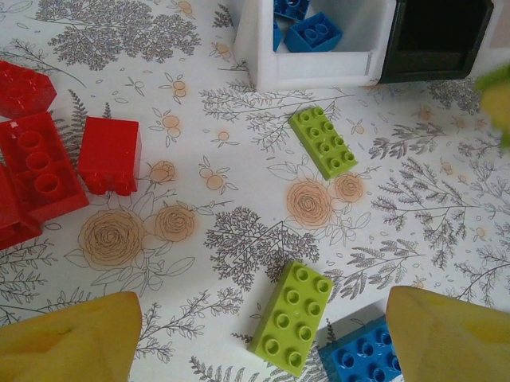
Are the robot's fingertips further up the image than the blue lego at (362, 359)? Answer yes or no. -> Yes.
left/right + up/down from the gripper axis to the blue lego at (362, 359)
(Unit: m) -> It's 0.066 metres right and 0.112 metres down in the gripper's frame.
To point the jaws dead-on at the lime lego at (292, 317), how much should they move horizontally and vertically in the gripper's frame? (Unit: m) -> To center the lime lego at (292, 317) on the tool axis, the gripper moves 0.020 metres right and 0.085 metres down.
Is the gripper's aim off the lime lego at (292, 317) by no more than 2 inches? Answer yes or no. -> no
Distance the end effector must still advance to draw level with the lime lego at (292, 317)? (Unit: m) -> Around 0.072 metres to go.
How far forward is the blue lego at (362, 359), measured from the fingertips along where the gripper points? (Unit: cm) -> Approximately 6.2 centimetres.
